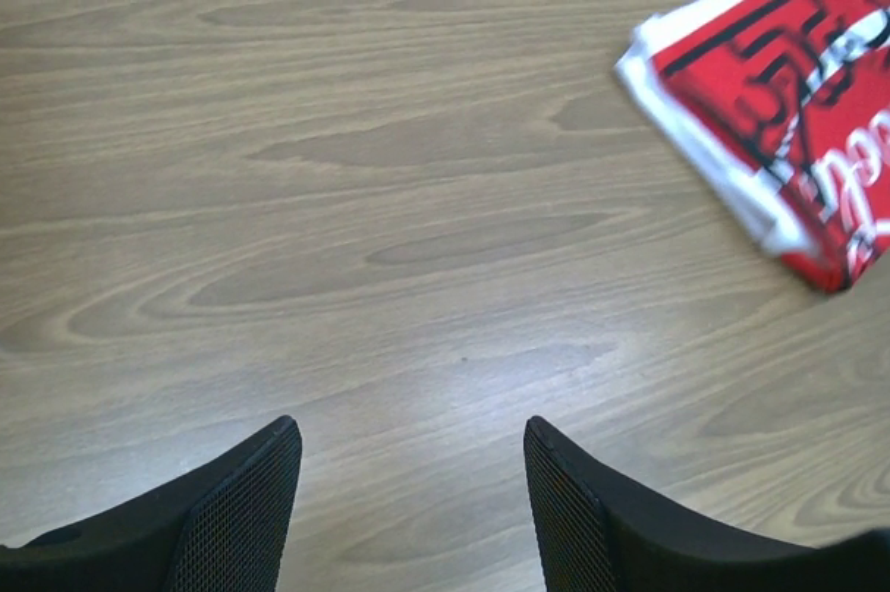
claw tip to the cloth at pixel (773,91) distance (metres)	0.397
